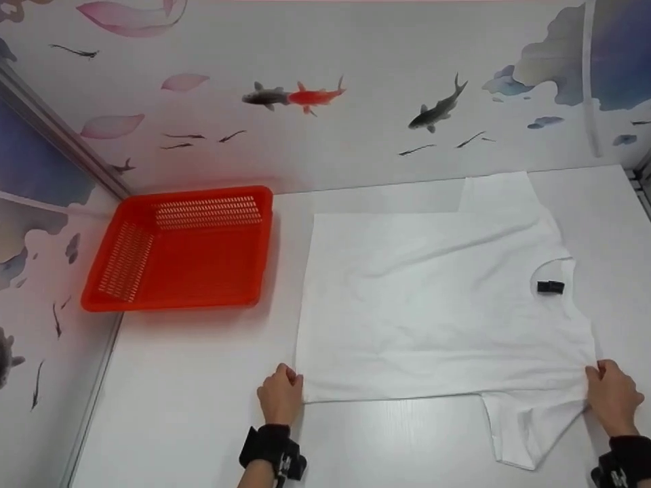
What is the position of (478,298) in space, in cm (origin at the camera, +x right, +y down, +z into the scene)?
(28.9, 10.3, 66.2)

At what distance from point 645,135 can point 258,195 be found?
32.07 inches

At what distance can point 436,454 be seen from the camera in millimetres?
563

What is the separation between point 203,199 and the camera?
0.821 metres

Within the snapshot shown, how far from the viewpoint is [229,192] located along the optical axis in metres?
0.797

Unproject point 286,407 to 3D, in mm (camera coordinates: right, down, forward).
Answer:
(-59, 254, 568)

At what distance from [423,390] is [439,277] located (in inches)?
8.43

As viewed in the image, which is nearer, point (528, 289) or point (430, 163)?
point (528, 289)

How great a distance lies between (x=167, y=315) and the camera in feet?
2.606

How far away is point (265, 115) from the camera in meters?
0.718

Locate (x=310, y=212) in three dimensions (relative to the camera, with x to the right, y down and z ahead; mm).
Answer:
(-33, -73, 853)

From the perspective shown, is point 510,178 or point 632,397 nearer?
point 632,397

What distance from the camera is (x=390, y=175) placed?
800 mm

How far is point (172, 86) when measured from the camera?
0.655 metres

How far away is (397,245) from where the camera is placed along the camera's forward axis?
0.753 meters

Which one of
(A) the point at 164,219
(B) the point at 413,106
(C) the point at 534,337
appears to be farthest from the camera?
(A) the point at 164,219

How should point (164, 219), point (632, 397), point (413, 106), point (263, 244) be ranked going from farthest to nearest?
point (164, 219), point (263, 244), point (413, 106), point (632, 397)

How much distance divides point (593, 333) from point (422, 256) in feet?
1.070

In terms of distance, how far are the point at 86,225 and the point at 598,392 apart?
3.228ft

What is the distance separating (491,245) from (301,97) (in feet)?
1.547

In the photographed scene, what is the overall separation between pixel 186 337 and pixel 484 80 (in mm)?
753

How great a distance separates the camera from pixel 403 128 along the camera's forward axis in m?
0.715

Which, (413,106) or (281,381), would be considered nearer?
(281,381)
